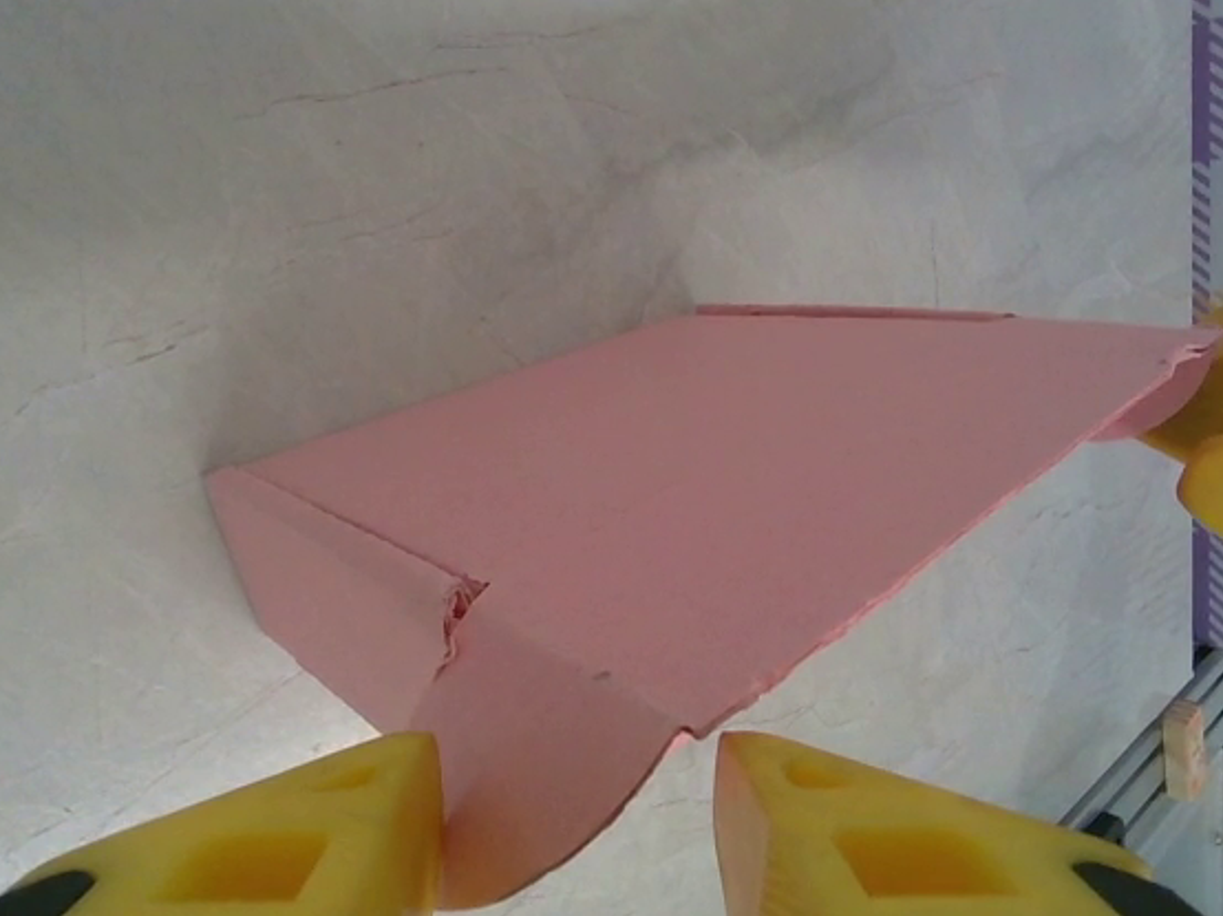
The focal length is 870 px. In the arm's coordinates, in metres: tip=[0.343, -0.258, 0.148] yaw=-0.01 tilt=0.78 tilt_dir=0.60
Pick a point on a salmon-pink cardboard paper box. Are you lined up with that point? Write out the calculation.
Salmon-pink cardboard paper box: at (561, 563)
Spot straight below the gripper: (577, 778)
Error right in the picture ≈ 0.016 m
Error up in the picture ≈ 0.019 m
Picture right, in the arm's axes = (cos(yaw), sin(yaw)) = (cos(-0.01), sin(-0.01)) = (1.000, -0.010)
Picture up, in the arm's axes = (-sin(yaw), cos(yaw)) = (0.010, 1.000)
Move = error right * picture right + error up * picture up = 0.016 * (1.000, -0.010) + 0.019 * (0.010, 1.000) = (0.016, 0.019) m
Target = tip + move = (0.343, -0.258) + (0.016, 0.019) = (0.359, -0.239) m
Length of the move = sqrt(0.016^2 + 0.019^2) = 0.025 m
Lined up (within 0.02 m)? 0.025 >= 0.02, so no
